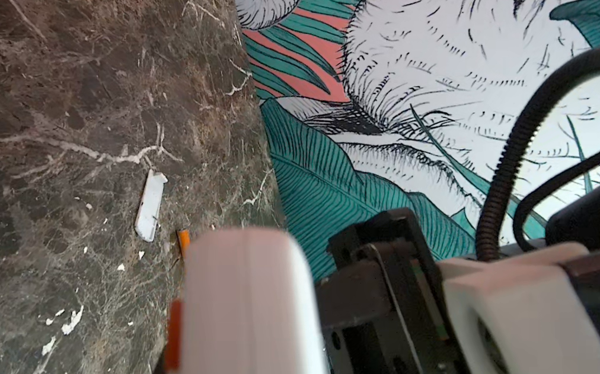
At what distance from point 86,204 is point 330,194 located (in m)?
0.61

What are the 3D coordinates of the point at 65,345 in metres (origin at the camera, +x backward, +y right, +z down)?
(-0.239, -0.147, 0.093)

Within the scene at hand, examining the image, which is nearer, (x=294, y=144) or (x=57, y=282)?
(x=57, y=282)

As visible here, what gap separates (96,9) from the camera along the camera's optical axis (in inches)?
12.12

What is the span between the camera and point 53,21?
0.26m

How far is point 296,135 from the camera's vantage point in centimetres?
83.1

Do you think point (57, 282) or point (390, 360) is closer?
point (390, 360)

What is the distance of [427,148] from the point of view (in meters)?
0.80

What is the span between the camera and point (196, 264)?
0.07 meters

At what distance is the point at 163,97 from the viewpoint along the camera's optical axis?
401mm

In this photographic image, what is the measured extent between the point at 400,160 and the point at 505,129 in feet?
0.58

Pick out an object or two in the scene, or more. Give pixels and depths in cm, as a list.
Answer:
- remote control (246,345): 6.4 cm
- small white cover (150,205): 34.4 cm

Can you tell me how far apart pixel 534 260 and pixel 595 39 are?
76.5cm

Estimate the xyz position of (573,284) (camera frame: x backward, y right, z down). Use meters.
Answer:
(-0.108, 0.060, 0.020)

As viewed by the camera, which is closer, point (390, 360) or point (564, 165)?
point (390, 360)

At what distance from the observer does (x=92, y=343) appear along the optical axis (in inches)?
10.31

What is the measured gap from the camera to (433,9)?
0.75 metres

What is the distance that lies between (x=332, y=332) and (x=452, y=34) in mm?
691
